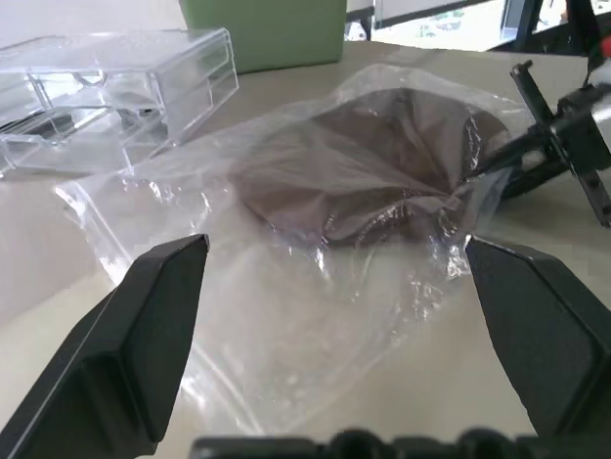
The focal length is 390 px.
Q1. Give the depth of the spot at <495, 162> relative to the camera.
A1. 257 mm.

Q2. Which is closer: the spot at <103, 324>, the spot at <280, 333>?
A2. The spot at <103, 324>.

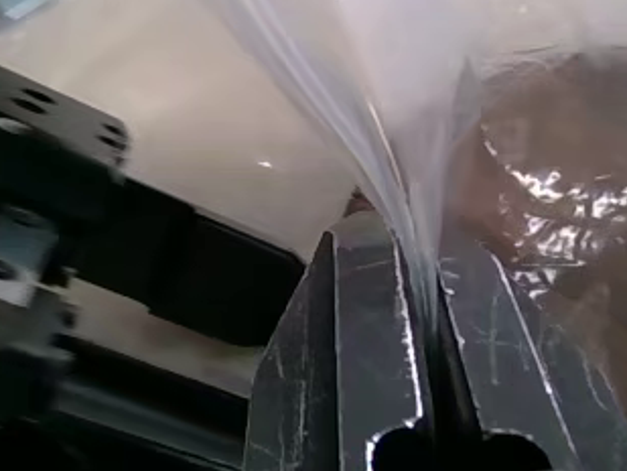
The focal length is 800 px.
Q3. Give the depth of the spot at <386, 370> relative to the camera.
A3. 68 mm.

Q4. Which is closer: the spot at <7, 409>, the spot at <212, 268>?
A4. The spot at <7, 409>.

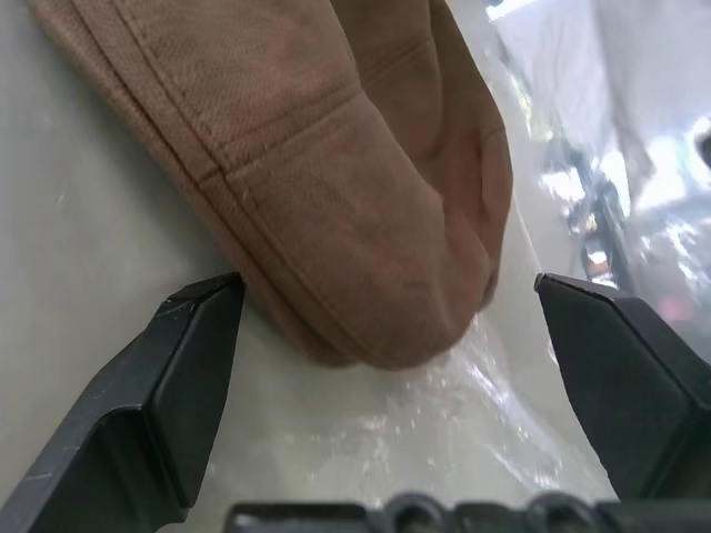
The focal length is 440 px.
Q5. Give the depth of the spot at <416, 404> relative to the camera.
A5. 145 mm.

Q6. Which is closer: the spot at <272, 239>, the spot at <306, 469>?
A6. The spot at <272, 239>.

